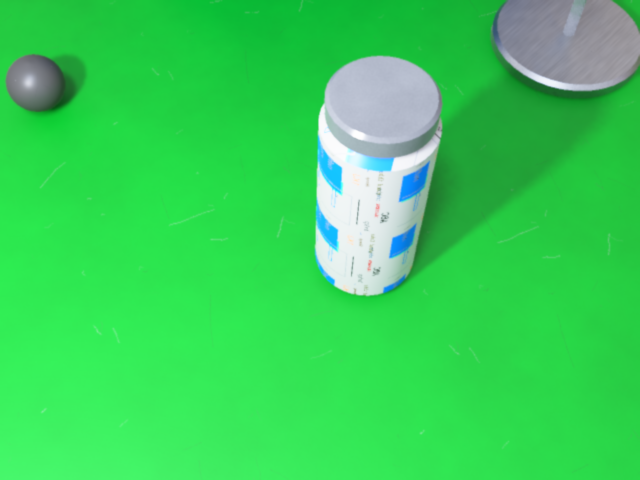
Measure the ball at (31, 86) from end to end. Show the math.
Real size ≈ 3.8 cm
Edge pixels: (15, 102), (55, 63)
Size in pixels = √((55 - 15)² + (102 - 63)²) = 56 px
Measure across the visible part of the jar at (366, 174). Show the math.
Real size ≈ 5.9 cm
Edge pixels: (318, 173), (431, 177)
Size in pixels = √((431 - 318)² + (177 - 173)²) = 113 px
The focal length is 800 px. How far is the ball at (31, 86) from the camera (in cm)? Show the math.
Distance = focal length × real size / size in pixels = 800 × 3.8 / 56 = 54.3 cm
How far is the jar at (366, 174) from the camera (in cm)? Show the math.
Distance = focal length × real size / size in pixels = 800 × 5.9 / 113 = 41.8 cm
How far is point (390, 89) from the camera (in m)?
0.393
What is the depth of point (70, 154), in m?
0.557
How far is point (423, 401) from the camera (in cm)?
46.4
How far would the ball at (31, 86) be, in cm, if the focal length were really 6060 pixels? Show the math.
Distance = focal length × real size / size in pixels = 6060 × 3.8 / 56 = 411.2 cm
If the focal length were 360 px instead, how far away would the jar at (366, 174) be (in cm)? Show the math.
Distance = focal length × real size / size in pixels = 360 × 5.9 / 113 = 18.8 cm
